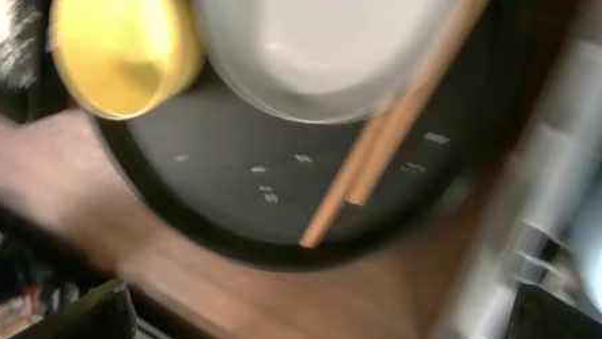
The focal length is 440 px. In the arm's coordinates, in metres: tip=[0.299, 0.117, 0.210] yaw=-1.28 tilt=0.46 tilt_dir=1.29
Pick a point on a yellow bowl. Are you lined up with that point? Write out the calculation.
Yellow bowl: at (127, 51)
Spot straight below the gripper: (444, 142)
Offset right in the picture ≈ -0.269 m
Offset up in the picture ≈ 0.061 m
Picture right, in the arm's axes = (cos(yaw), sin(yaw)) = (cos(-1.28), sin(-1.28)) = (0.287, -0.958)
Picture up, in the arm's axes = (-sin(yaw), cos(yaw)) = (0.958, 0.287)
Move = offset right × picture right + offset up × picture up = -0.269 × (0.287, -0.958) + 0.061 × (0.958, 0.287) = (-0.019, 0.275) m
Goal = tip + move = (0.299, 0.117) + (-0.019, 0.275) = (0.280, 0.392) m
Distance to move = √((-0.019)² + 0.275²) = 0.276 m
Lined up (within 0.02 m)? 0.276 ≥ 0.02, so no
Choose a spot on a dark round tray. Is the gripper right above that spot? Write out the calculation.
Dark round tray: at (230, 168)
Spot straight below the gripper: (444, 142)
Offset right in the picture ≈ -0.169 m
Offset up in the picture ≈ -0.035 m
Picture right, in the arm's axes = (cos(yaw), sin(yaw)) = (cos(-1.28), sin(-1.28)) = (0.287, -0.958)
Picture up, in the arm's axes = (-sin(yaw), cos(yaw)) = (0.958, 0.287)
Move = offset right × picture right + offset up × picture up = -0.169 × (0.287, -0.958) + (-0.035) × (0.958, 0.287) = (-0.082, 0.152) m
Goal = tip + move = (0.299, 0.117) + (-0.082, 0.152) = (0.217, 0.269) m
Distance to move = √((-0.082)² + 0.152²) = 0.173 m
Lined up (within 0.02 m)? 0.173 ≥ 0.02, so no
